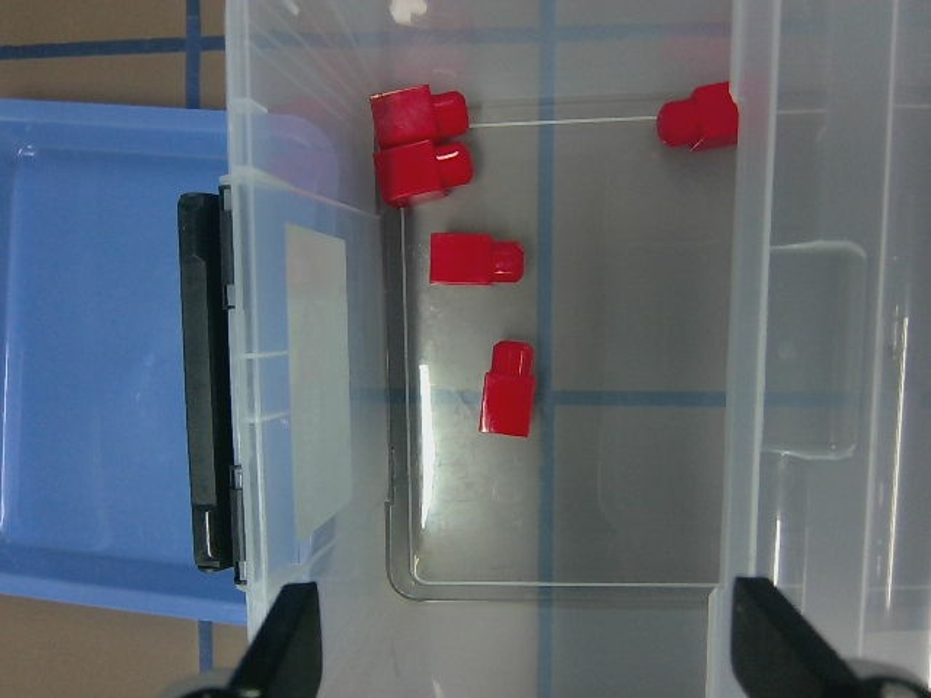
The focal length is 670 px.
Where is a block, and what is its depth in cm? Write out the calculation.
Pixel: (477, 259)
Edges: (431, 259), (524, 259)
Apparent span = 524 - 431 = 93 px
Physical span ≈ 5.7 cm
Depth = focal length × physical span / apparent span = 670 × 5.7 / 93 = 41.1 cm
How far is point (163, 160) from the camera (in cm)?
46.0
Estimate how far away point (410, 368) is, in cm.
45.3
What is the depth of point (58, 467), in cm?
47.9
